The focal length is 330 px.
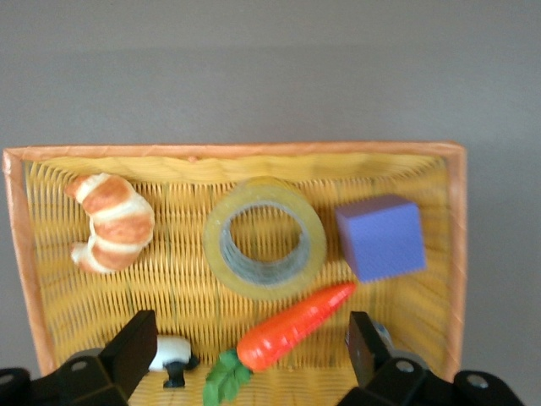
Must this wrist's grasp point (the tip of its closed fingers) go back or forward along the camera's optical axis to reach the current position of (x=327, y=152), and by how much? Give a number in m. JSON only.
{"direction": "forward", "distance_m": 0.105}

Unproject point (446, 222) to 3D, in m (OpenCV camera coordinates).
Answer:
(0.154, 0.014, 0.289)

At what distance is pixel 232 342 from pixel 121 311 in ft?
0.42

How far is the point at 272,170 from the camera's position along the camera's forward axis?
30.3cm

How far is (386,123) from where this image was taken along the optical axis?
32.7 centimetres

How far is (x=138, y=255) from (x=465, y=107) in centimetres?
36.8

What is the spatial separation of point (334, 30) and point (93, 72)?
239 millimetres

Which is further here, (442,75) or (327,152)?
(442,75)

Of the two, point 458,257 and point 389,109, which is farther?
point 389,109

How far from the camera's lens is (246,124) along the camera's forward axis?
1.080ft

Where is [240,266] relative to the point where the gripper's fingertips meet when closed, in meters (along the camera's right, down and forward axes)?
(-0.021, -0.004, 0.154)

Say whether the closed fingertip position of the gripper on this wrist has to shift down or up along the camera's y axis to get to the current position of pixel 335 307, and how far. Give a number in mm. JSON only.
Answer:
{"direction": "down", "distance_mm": 42}

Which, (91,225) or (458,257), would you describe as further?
(91,225)

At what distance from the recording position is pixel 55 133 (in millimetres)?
332

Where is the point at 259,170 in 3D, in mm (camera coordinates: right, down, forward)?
(-13, -33, 302)

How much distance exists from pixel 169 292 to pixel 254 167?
0.17m

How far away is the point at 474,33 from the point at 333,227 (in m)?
0.23

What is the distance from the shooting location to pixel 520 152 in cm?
33.2

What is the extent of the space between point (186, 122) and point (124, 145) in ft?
0.24

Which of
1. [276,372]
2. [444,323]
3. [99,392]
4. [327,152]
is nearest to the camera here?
[99,392]

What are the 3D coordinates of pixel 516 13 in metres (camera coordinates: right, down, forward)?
(0.230, -0.182, 0.309)

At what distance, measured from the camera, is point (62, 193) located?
12.83 inches

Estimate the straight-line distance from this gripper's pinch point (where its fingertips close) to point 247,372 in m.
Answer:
0.23

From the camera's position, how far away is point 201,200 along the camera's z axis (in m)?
0.34

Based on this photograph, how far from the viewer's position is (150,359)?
14.5 cm

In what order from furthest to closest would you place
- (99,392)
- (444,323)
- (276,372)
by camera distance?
(276,372), (444,323), (99,392)

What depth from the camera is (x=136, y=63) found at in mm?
319
